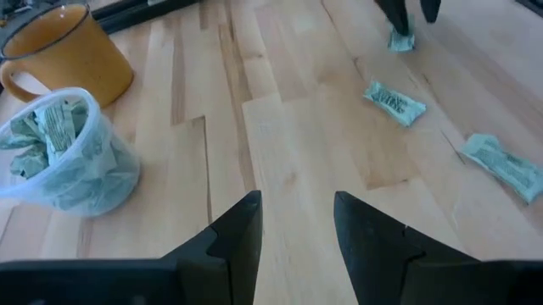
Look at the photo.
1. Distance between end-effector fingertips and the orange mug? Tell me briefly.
The separation between the fingertips and the orange mug measures 334 millimeters.
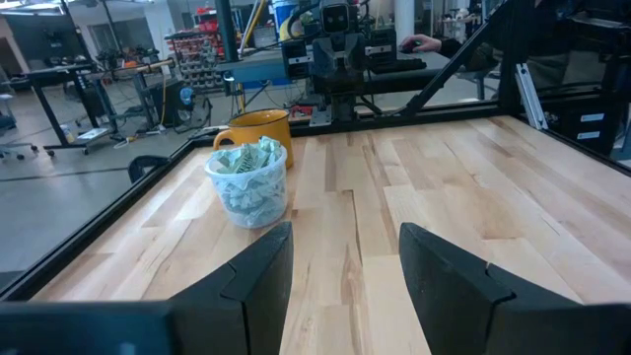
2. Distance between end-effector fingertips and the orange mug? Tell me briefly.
The separation between the fingertips and the orange mug measures 440 millimeters.
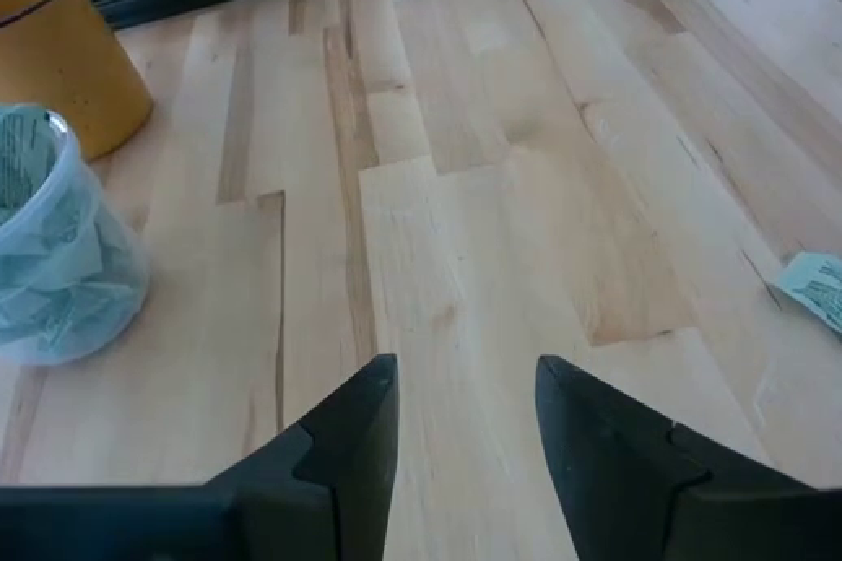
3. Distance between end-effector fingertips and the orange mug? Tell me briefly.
The separation between the fingertips and the orange mug measures 338 millimeters.
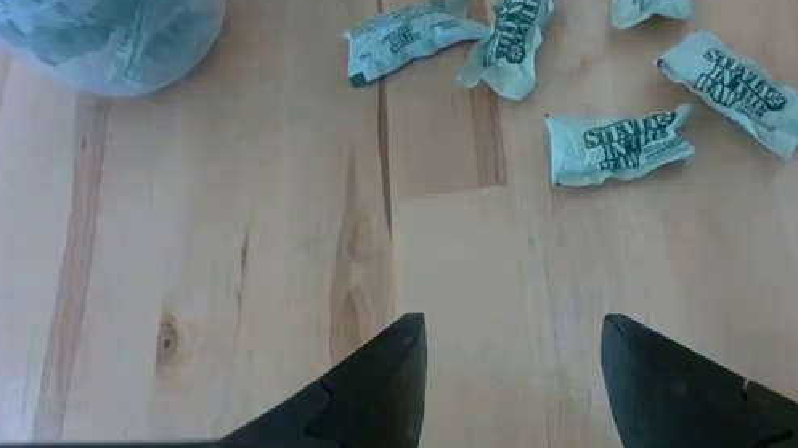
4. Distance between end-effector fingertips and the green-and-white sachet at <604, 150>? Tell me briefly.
The separation between the fingertips and the green-and-white sachet at <604, 150> measures 91 millimeters.
